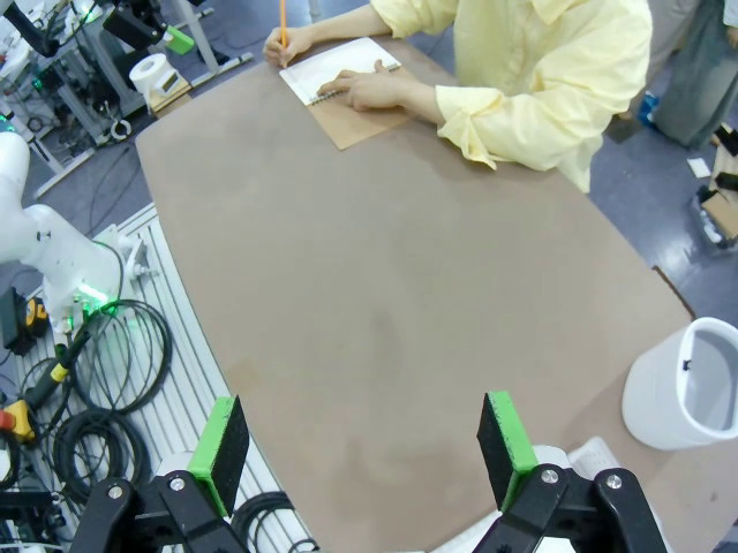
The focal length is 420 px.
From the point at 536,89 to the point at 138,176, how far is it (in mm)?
1996

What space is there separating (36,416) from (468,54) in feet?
3.739

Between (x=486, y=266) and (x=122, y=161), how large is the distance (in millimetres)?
2179

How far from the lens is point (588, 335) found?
505 mm

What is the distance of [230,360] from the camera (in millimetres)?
540

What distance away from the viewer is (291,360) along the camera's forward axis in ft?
1.748

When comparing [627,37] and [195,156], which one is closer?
[627,37]

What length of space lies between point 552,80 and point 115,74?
2143 millimetres

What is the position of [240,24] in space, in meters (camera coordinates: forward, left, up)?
(2.544, 0.936, 1.908)

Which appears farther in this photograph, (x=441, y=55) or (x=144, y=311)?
(x=441, y=55)

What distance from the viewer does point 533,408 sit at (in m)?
0.476

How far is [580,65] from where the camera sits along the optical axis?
1.632 feet

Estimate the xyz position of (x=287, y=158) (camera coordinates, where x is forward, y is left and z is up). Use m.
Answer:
(0.675, 0.136, 0.215)

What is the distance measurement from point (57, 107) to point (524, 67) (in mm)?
2698

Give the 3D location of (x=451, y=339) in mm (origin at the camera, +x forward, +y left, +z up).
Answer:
(523, -105, -68)

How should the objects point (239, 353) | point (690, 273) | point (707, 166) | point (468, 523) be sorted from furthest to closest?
1. point (707, 166)
2. point (690, 273)
3. point (239, 353)
4. point (468, 523)

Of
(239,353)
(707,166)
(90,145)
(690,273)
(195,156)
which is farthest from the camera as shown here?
(90,145)

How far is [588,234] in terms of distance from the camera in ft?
1.855

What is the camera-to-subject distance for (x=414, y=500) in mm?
447

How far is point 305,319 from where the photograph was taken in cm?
55.4

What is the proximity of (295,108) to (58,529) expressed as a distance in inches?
36.52

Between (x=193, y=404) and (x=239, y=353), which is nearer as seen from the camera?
(x=239, y=353)

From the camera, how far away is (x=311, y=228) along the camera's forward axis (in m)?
0.612
